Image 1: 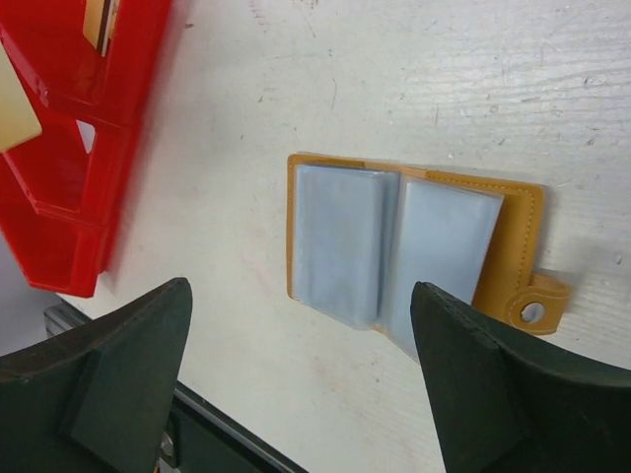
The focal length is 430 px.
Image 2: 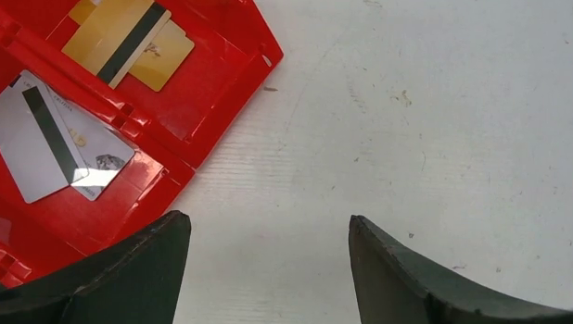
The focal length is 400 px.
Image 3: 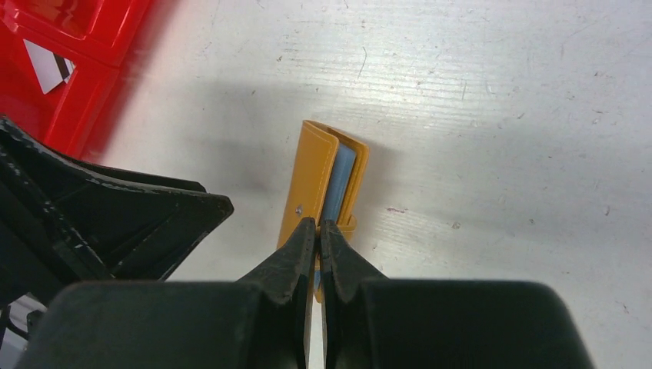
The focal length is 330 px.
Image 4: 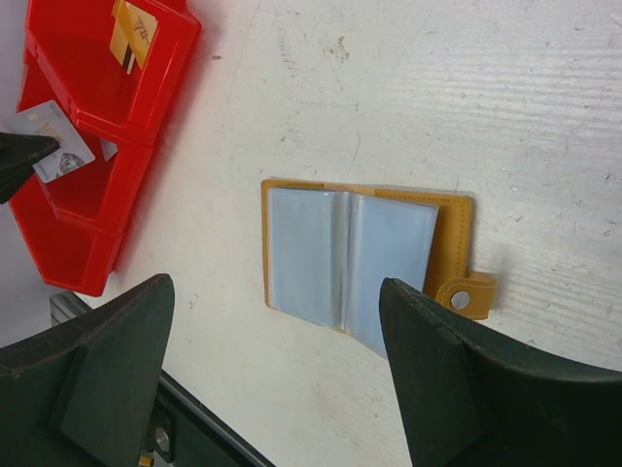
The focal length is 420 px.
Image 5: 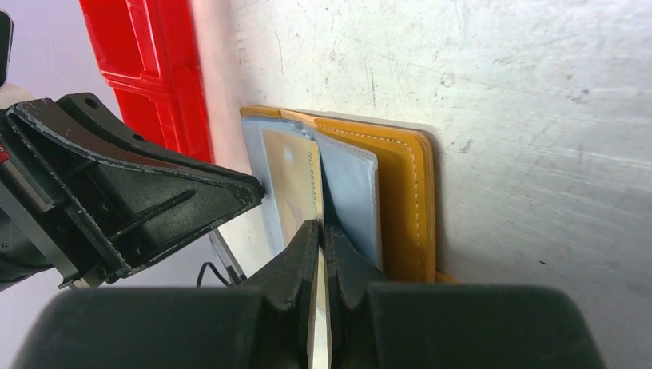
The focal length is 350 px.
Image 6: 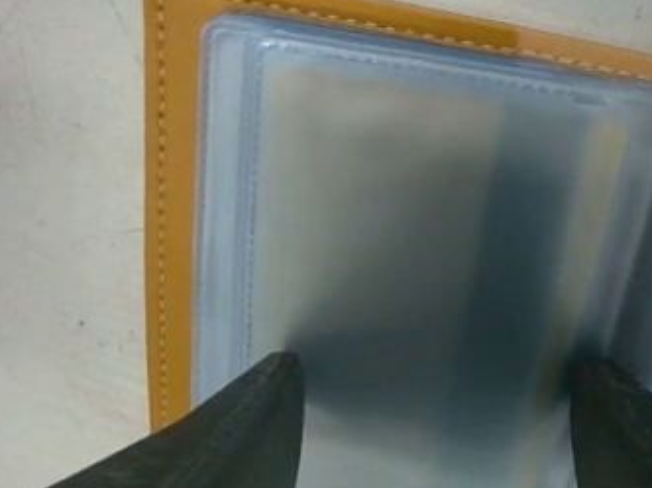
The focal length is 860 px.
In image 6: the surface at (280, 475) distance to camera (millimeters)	125
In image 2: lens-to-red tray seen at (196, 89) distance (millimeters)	349
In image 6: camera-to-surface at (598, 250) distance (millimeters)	130
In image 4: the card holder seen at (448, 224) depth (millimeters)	240
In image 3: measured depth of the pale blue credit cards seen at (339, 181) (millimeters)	177
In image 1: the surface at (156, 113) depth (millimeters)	391
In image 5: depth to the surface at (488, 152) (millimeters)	75
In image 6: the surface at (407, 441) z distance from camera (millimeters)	156
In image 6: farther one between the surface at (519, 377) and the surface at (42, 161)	surface at (42, 161)
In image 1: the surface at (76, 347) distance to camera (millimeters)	84
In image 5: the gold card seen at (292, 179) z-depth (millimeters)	168
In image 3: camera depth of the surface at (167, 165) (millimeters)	311
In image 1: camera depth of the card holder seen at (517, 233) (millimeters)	200
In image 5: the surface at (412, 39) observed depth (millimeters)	84
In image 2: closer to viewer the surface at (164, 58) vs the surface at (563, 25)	surface at (164, 58)
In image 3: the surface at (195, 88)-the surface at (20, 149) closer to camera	surface at (20, 149)
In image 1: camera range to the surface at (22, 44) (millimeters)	375
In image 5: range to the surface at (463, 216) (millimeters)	87
